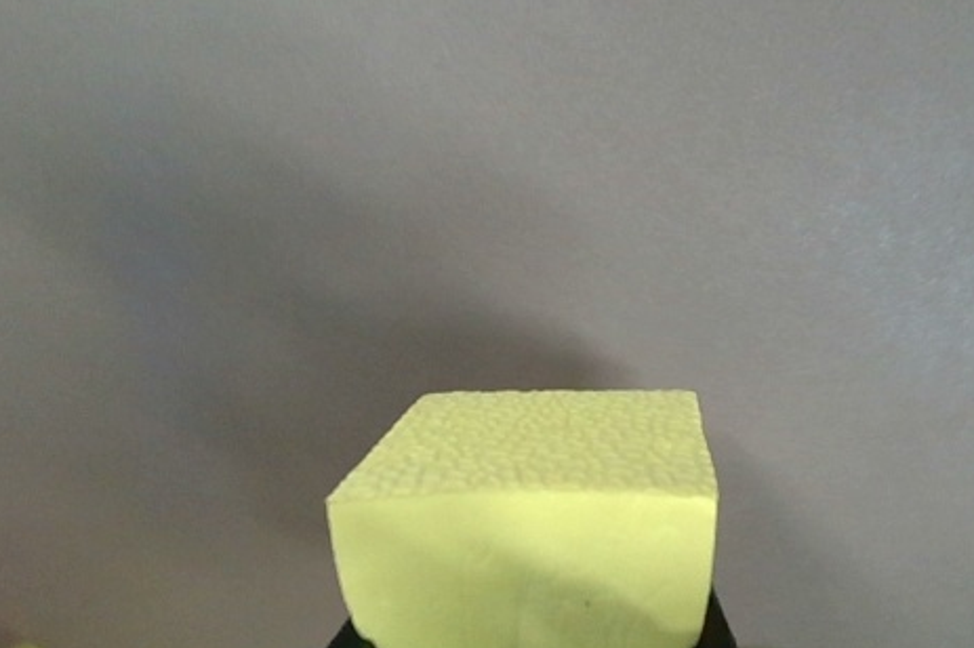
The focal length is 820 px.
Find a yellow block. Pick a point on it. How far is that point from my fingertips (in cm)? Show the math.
Where the fingertips would meet: at (544, 602), depth: about 16.4 cm
Yellow block: at (524, 535), depth: about 11.5 cm
Ahead = object depth - fingertip depth = 11.5 - 16.4 = -4.9 cm
Right of the fingertips: about 0.0 cm
Down from the fingertips: about -2.7 cm
Straight-line distance = sqrt(ahead^2 + right^2 + down^2) = sqrt((-4.9)^2 + 0.0^2 + (-2.7)^2) = 5.6 cm
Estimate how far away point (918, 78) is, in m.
0.207
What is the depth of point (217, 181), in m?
0.221
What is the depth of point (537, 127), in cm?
21.4
